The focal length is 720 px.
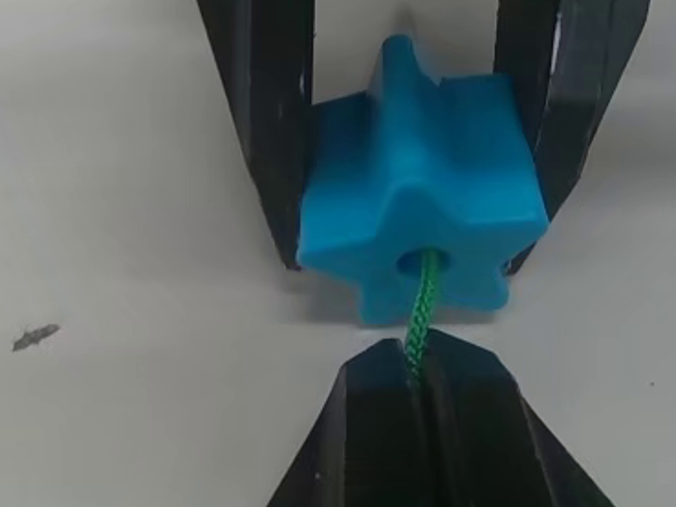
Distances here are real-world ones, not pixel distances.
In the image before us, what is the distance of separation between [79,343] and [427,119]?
67 millimetres

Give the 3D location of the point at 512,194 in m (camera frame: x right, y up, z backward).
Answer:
(0.023, 0.008, -0.095)

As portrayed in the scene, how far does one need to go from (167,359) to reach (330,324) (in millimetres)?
27

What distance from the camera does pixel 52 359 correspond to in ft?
0.39

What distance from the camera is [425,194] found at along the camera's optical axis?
9.1cm

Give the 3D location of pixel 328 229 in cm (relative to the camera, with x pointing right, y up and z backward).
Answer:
(-0.1, 0.3, -9.9)

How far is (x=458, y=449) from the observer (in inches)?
2.59

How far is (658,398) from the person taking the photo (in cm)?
10.8

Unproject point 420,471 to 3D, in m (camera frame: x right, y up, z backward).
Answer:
(0.007, -0.020, -0.064)

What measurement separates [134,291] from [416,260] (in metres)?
0.05

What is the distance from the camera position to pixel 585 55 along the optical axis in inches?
3.67

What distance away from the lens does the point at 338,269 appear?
0.334 ft

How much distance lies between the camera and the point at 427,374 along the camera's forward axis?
7.9 centimetres

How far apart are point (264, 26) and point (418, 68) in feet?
0.08

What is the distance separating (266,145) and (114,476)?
53 mm

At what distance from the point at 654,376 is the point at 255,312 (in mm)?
63

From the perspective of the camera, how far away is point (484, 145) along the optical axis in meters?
0.10

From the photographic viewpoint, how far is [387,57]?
111 millimetres
